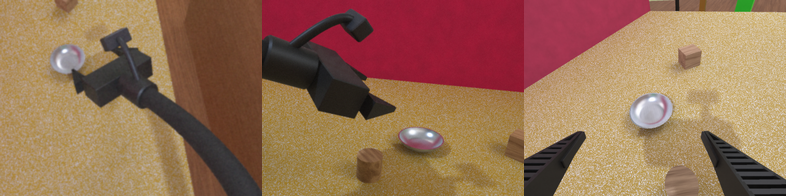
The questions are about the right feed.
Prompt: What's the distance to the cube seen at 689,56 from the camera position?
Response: around 38.0 centimeters

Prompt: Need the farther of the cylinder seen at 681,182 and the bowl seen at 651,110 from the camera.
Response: the bowl

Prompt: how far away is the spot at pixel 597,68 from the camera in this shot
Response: around 50.5 centimeters

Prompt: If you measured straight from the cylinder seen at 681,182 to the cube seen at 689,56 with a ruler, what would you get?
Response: around 32.3 centimeters

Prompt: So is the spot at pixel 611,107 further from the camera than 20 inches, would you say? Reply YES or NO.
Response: NO

